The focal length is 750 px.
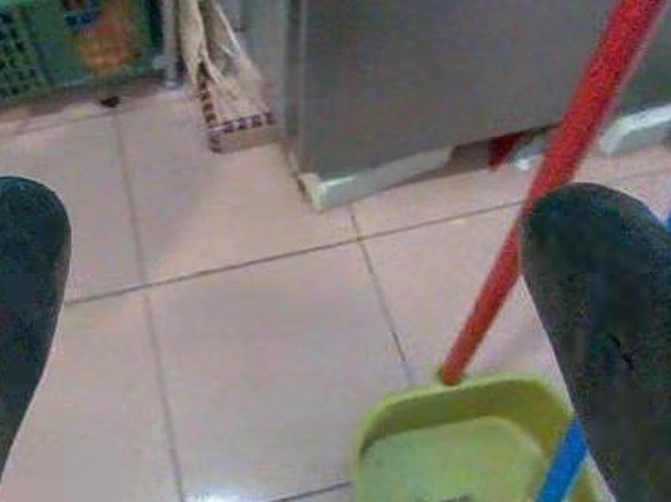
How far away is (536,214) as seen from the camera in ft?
0.34

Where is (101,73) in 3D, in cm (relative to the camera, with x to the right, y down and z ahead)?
(-32.2, -24.3, 97.7)

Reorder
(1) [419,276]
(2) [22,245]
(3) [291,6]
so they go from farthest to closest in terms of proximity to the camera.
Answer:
(1) [419,276] → (3) [291,6] → (2) [22,245]

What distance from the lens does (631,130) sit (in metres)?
1.03

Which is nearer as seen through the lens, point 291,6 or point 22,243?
point 22,243

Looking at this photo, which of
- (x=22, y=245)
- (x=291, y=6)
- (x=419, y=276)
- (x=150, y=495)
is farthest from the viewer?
(x=419, y=276)

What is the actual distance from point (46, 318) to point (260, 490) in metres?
0.80

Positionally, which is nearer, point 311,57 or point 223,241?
point 311,57

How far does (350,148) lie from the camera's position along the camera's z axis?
91.1 centimetres

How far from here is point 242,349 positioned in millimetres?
910

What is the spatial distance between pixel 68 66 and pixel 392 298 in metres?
0.52

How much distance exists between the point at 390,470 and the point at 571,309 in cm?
78.7

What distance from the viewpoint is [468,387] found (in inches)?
31.38

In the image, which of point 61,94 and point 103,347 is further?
point 61,94

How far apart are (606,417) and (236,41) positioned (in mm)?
903

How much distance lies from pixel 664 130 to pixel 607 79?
718 millimetres

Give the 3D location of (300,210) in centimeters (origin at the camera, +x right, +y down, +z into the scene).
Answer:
(-4.8, -5.4, 99.4)

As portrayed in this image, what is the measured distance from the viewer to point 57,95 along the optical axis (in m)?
1.05

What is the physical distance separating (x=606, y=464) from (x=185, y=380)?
83.5cm

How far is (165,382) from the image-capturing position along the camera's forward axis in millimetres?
885

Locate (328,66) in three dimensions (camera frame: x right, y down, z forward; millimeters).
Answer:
(-8, -193, 768)

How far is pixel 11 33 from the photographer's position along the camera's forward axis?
86.6cm

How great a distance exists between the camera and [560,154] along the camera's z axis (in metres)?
0.47
